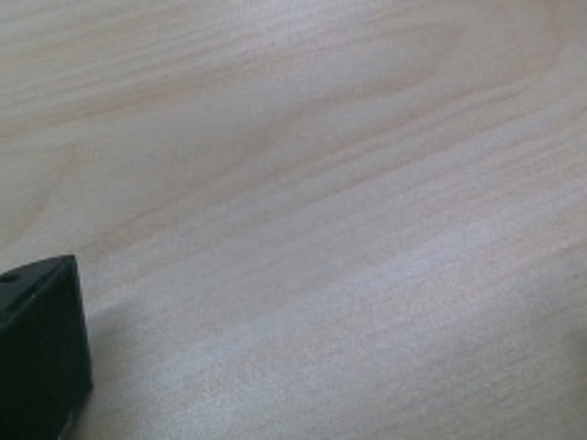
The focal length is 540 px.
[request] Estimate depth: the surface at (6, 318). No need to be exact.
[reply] 7 cm
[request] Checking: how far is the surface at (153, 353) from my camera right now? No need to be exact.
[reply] 10 cm
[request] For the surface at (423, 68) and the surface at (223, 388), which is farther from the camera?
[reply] The surface at (423, 68)
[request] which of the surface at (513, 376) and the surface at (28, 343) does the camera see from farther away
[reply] The surface at (513, 376)
